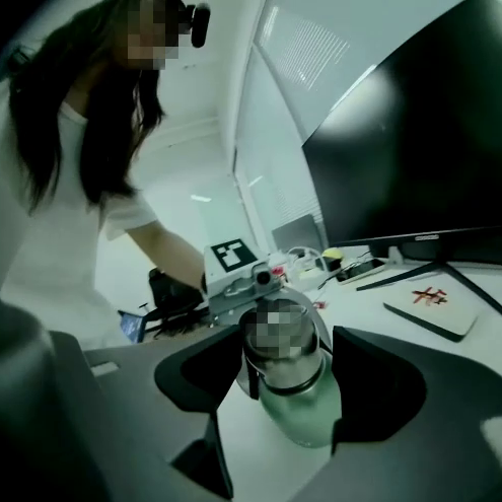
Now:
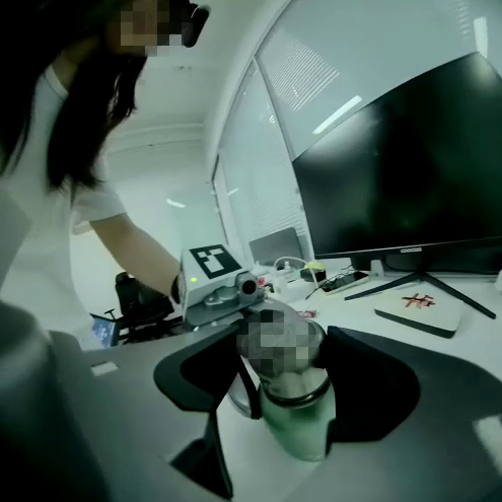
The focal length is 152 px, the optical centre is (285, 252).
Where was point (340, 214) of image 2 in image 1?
[352, 199]
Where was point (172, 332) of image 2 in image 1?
[202, 320]
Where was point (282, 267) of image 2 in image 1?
[302, 255]
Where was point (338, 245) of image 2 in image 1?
[353, 232]
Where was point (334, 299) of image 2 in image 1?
[346, 289]
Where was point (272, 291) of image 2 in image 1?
[286, 281]
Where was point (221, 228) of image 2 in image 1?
[245, 219]
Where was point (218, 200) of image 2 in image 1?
[241, 191]
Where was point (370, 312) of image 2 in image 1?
[380, 306]
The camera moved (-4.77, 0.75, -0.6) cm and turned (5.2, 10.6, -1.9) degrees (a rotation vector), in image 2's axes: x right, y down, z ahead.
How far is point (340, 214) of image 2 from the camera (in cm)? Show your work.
Match in image 1: (352, 199)
Lens distortion: too large to triangulate
Depth by eye ≈ 40.2 cm
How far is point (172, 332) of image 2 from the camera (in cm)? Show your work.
Match in image 1: (202, 320)
Lens distortion: too large to triangulate
Depth by eye ≈ 180.7 cm
